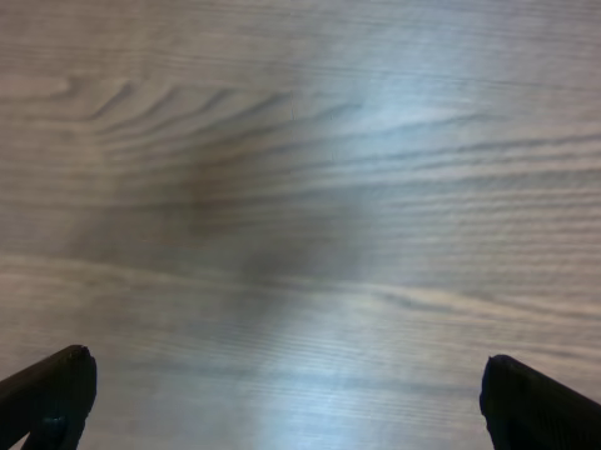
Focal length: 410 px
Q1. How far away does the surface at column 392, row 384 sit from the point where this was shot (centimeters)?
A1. Its depth is about 29.8 centimeters.

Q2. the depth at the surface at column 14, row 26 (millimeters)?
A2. Close to 249 millimeters.

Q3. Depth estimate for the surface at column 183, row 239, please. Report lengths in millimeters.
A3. 276 millimeters.

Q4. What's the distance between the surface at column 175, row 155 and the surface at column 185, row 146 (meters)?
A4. About 0.009 meters, straight-line.

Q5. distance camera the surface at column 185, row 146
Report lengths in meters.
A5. The depth is 0.263 meters.

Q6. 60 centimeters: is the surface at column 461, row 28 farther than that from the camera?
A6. nope

